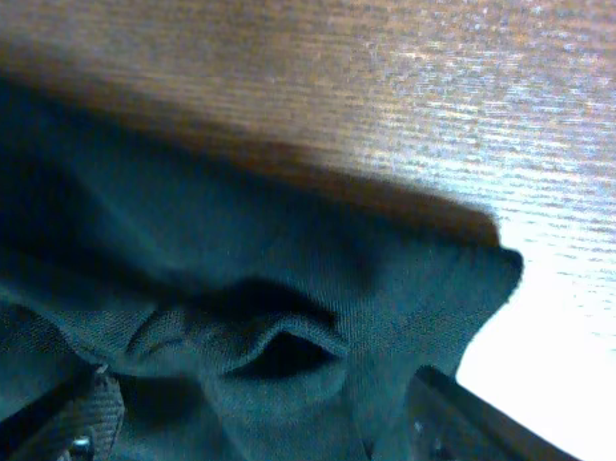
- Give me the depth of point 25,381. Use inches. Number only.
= 4.7
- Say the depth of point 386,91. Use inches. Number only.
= 4.6
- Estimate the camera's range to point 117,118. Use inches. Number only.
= 4.6
